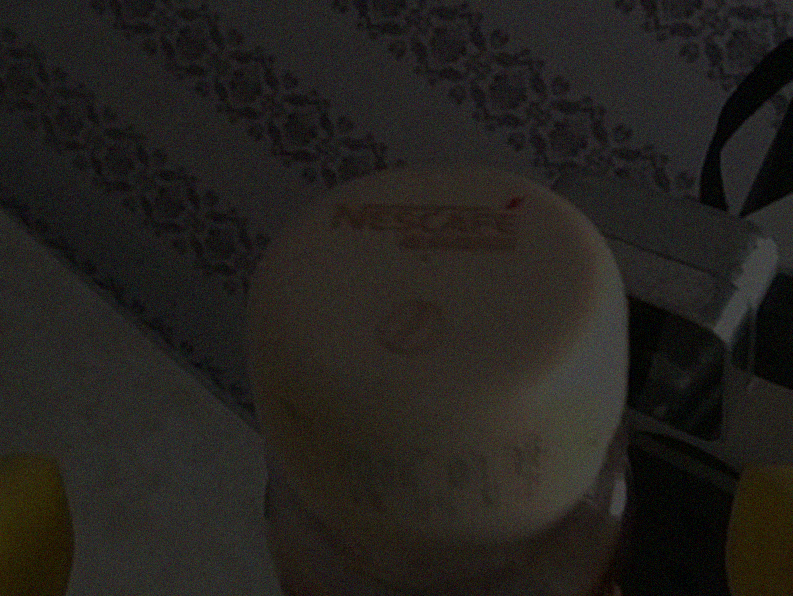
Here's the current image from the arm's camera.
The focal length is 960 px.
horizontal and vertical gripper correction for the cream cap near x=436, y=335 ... 0.003 m right; 0.028 m up
